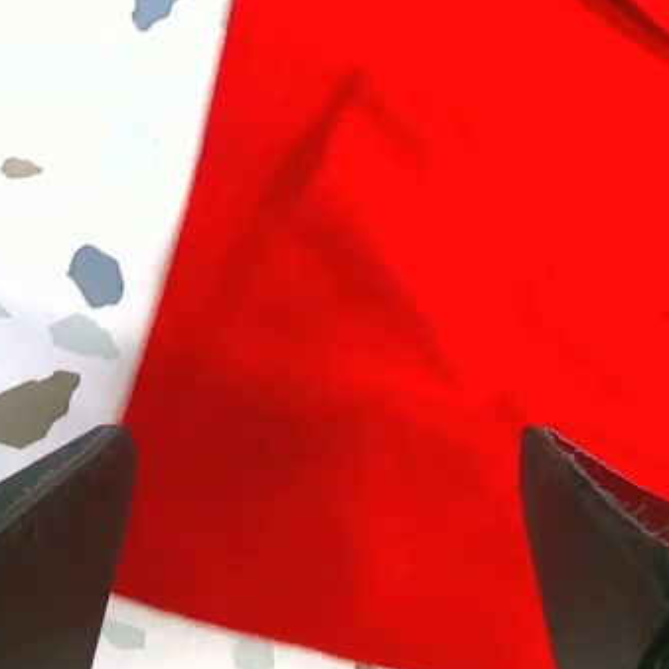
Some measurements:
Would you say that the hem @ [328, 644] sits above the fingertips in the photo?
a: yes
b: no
b
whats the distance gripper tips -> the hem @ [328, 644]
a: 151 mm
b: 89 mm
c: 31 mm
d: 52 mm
b
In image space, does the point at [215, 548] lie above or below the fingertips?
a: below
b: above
a
